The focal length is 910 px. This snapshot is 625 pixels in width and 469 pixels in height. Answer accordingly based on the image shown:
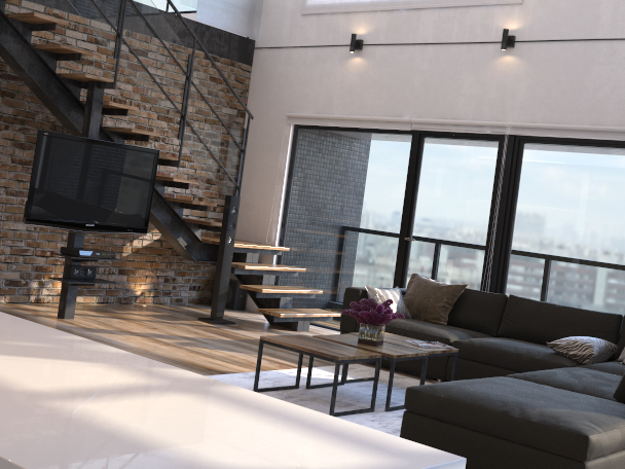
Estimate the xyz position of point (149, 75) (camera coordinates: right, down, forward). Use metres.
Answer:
(-1.40, -1.37, 7.85)

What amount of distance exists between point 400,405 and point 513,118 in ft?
10.7

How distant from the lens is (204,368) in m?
6.29

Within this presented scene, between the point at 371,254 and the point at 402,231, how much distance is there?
0.43 m

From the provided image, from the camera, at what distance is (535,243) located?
7814mm

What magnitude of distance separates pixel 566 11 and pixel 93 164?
4.19 meters

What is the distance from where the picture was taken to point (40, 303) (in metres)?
8.43

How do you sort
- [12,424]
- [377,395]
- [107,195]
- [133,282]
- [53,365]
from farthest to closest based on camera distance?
[133,282], [107,195], [377,395], [53,365], [12,424]

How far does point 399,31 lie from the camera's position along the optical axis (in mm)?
8795

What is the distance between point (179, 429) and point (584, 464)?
2704mm

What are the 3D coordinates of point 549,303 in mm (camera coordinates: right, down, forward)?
(1864, 545, 7139)

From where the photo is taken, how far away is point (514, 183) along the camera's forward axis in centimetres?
796

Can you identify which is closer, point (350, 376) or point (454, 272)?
point (350, 376)

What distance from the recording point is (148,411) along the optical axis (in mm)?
1955

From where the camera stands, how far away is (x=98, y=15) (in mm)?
7387

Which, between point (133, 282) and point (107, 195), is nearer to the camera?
point (107, 195)

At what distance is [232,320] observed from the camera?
8.95 metres

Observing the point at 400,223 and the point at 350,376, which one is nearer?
the point at 350,376

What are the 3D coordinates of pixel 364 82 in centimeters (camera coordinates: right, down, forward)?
(52, -151, 904)

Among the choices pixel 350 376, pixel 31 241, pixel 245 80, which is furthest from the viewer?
pixel 245 80

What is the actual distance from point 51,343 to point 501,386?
2.83 m

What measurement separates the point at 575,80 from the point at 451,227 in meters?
1.74

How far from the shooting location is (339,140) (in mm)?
9282
